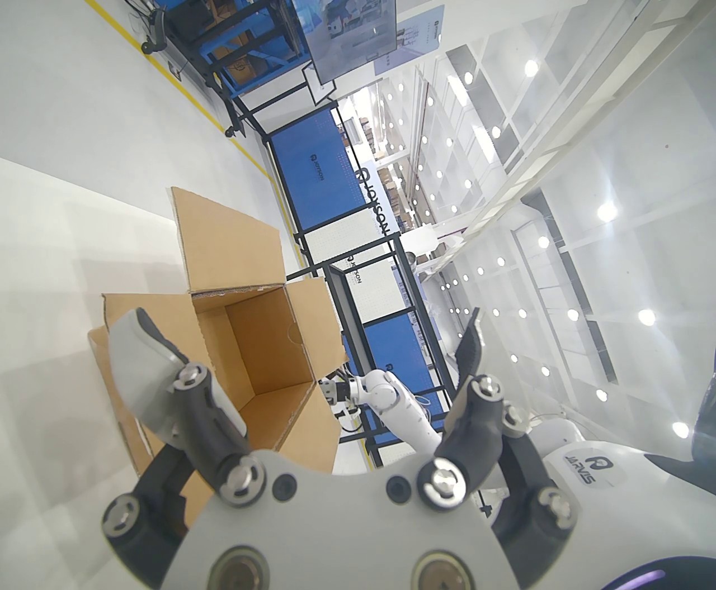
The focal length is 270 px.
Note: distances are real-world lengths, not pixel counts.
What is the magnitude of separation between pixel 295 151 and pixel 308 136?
0.261 m

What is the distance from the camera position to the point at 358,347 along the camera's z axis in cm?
122.7

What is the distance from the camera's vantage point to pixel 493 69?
151.11 inches

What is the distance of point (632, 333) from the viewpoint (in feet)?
11.942

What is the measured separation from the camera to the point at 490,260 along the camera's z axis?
19.052 ft

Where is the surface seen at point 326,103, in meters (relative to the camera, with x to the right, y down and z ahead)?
(-0.197, -2.442, 3.240)

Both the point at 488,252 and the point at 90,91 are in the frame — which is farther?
the point at 488,252

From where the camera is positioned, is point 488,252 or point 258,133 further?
point 488,252

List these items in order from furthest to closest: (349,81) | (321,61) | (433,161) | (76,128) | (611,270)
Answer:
(433,161)
(611,270)
(349,81)
(321,61)
(76,128)

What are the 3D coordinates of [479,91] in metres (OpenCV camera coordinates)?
(2.210, -3.369, 4.122)

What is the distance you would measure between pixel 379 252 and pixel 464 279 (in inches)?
144.67

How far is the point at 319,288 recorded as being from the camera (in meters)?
0.670

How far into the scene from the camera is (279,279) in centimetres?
55.5

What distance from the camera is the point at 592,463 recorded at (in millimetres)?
355

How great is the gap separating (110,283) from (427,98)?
6.039 metres

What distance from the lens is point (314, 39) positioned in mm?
2070

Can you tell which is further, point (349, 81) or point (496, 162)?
point (496, 162)

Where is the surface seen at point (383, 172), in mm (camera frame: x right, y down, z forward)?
(869, -2679, 5602)

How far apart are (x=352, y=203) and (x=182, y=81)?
6.525ft

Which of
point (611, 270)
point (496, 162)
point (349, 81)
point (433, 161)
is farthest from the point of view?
point (433, 161)

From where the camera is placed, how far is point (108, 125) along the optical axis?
119.1 cm

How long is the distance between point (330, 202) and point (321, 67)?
135.1 centimetres

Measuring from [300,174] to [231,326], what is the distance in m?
3.258
